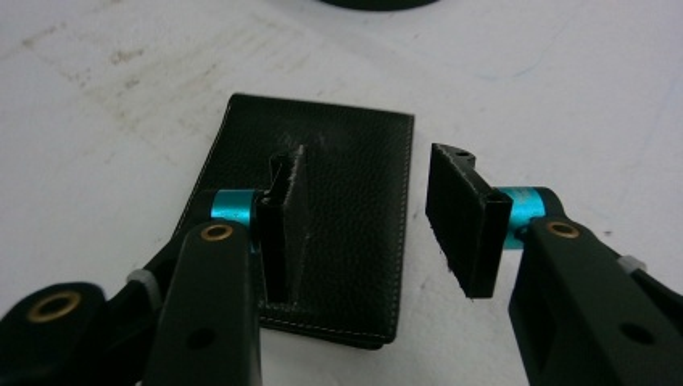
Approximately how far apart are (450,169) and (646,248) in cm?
11.9

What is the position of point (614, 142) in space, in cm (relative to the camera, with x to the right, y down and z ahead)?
(14.4, -2.7, 18.3)

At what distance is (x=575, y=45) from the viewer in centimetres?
22.8

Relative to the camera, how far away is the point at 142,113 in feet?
0.660

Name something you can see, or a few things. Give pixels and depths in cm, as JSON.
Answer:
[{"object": "wallet", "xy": [347, 188], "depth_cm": 16.4}]

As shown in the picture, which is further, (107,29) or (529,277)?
(107,29)

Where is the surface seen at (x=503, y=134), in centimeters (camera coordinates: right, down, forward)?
(8.7, -3.1, 18.7)

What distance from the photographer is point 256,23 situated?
248mm

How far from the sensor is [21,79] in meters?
0.218

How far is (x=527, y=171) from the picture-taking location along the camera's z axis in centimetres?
17.4

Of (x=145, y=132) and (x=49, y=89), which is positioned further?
(x=49, y=89)

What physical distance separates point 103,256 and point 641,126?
0.912 ft

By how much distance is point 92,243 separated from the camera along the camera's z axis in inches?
6.16

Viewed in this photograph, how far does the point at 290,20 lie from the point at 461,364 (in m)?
0.236

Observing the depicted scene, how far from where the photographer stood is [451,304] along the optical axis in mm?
140

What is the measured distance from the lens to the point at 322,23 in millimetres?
246

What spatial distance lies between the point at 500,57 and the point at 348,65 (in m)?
0.097

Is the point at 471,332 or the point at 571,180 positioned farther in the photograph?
the point at 571,180
